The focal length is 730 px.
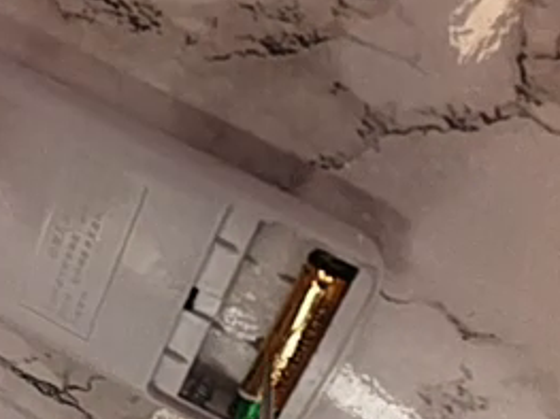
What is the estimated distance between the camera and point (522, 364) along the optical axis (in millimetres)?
156

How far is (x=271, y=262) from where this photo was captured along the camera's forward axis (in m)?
0.150

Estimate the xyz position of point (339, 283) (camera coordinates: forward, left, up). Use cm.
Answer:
(14.7, -1.2, -1.5)

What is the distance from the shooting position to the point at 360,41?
5.82 inches

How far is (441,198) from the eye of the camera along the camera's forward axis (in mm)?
152

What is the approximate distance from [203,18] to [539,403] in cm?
11.4

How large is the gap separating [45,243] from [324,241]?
0.058 m

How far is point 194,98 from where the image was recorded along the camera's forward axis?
156 millimetres

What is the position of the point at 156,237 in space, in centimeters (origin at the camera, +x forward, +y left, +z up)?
(14.5, 2.5, -0.5)

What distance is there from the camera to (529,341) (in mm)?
155

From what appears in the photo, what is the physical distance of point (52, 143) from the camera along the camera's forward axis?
0.144 metres

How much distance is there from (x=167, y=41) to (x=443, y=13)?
5.9 centimetres

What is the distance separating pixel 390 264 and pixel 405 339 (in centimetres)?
1.8

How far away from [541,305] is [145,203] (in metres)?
0.087

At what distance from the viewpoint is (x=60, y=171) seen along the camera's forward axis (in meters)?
0.146

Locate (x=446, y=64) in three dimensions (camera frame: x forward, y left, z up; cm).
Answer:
(14.6, -3.4, 3.0)

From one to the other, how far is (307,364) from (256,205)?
0.036 meters

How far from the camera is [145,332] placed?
0.493ft
